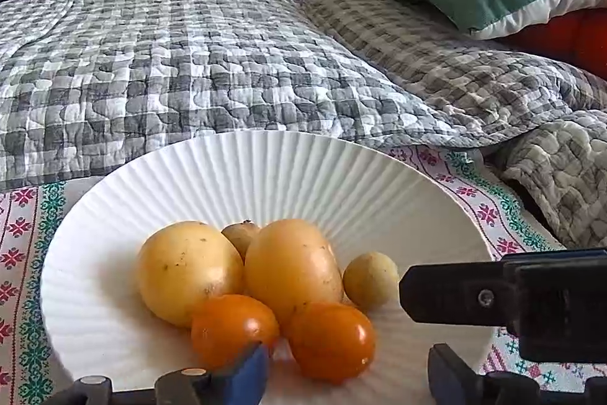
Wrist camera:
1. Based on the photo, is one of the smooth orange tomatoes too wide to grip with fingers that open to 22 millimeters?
yes
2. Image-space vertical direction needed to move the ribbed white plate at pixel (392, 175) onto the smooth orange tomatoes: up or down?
down
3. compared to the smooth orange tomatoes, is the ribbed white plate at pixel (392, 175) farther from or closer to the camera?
farther
